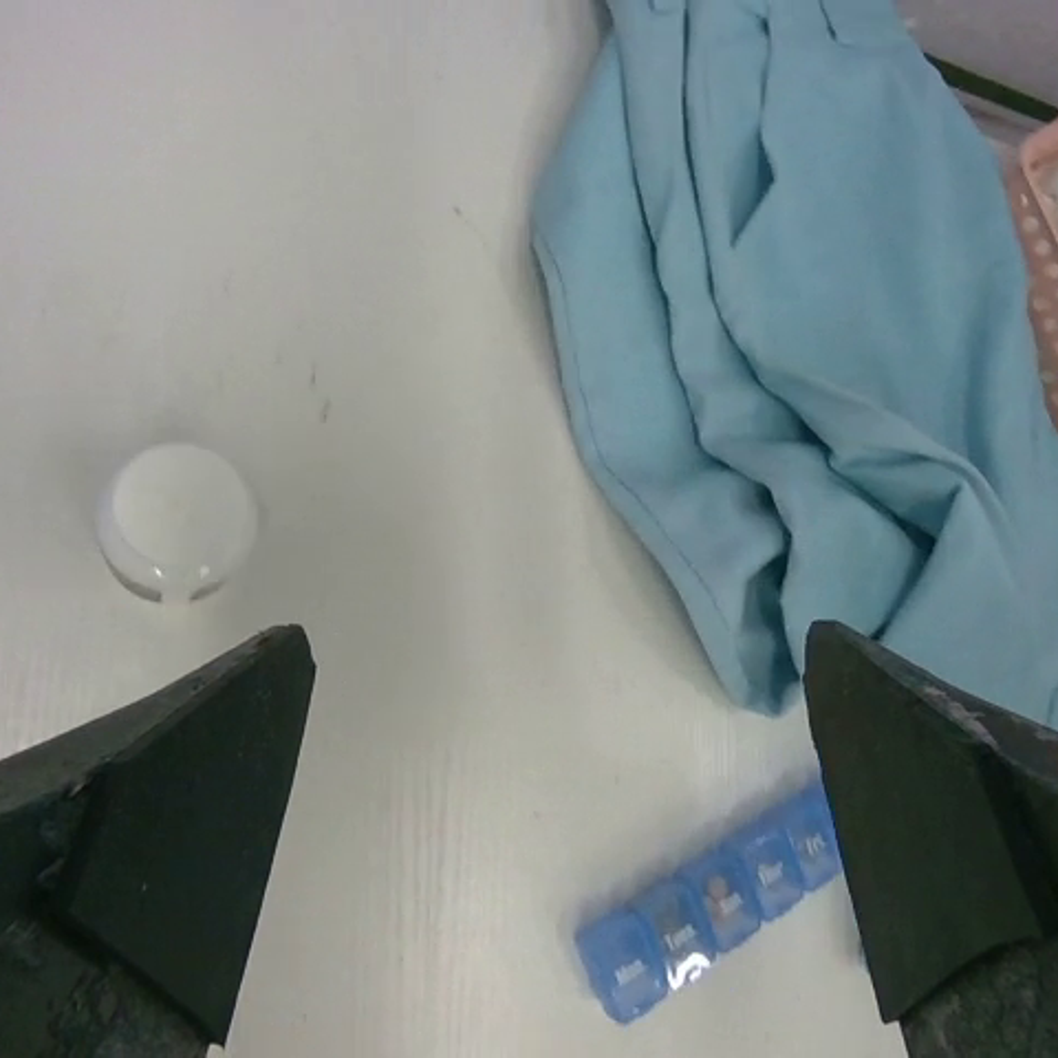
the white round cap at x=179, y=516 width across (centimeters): 4
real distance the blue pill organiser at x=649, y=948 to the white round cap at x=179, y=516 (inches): 11
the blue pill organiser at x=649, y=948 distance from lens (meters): 0.38
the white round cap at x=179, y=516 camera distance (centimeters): 26
